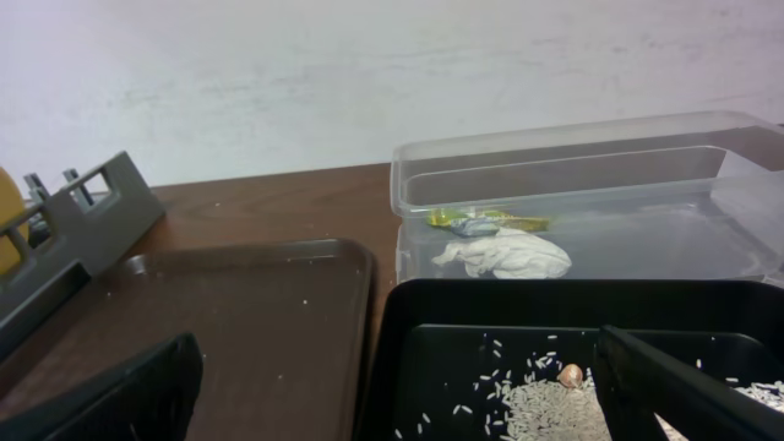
- Does aligning the hand with the black tray @ (712, 322) involve moving right? Write 1 for yes and 0 for no.
- 1
- Report the distance the black tray @ (712, 322) lies ahead of the fingertips along the gripper's heading.
- 0.154 m
